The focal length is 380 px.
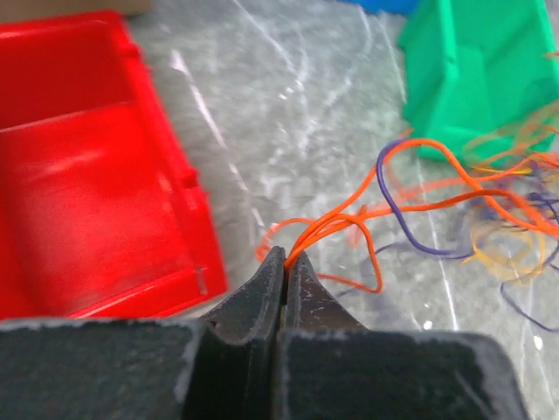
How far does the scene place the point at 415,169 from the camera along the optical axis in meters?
0.339

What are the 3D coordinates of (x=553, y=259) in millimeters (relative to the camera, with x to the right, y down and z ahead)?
(260, 47, 336)

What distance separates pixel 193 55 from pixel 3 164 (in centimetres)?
16.6

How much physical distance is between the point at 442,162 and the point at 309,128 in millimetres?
132

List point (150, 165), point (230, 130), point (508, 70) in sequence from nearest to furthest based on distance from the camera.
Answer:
point (150, 165) < point (230, 130) < point (508, 70)

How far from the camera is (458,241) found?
1.054ft

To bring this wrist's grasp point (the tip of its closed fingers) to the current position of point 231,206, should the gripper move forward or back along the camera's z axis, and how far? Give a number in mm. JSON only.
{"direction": "forward", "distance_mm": 141}

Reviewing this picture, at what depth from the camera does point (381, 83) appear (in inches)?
14.47

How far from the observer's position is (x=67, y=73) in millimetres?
252

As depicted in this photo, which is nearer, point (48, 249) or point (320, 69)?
point (48, 249)

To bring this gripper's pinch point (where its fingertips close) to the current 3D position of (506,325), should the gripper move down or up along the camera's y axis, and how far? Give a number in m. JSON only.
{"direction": "down", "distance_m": 0.079}

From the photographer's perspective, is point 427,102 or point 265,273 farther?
point 427,102

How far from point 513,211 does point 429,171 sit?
94mm

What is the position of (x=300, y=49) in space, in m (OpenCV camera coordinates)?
(0.021, -0.153, 0.360)

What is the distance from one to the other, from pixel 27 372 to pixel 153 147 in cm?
25.4

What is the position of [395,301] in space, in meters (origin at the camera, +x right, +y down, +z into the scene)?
(0.091, 0.072, 0.289)

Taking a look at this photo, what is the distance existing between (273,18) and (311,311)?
0.350 meters

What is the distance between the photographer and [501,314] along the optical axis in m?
0.305

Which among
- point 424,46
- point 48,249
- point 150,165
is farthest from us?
point 424,46

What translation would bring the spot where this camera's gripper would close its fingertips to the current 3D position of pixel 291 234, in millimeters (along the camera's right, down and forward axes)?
(5, 0, 143)

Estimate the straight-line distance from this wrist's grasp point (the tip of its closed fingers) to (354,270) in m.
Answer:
0.155

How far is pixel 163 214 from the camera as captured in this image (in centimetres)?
27.4

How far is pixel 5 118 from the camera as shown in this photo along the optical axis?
0.263m

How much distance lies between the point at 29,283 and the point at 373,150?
27.6 cm

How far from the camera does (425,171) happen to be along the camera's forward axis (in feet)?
1.117

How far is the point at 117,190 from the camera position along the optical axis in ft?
0.897

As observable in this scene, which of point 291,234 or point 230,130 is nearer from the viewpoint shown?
point 291,234
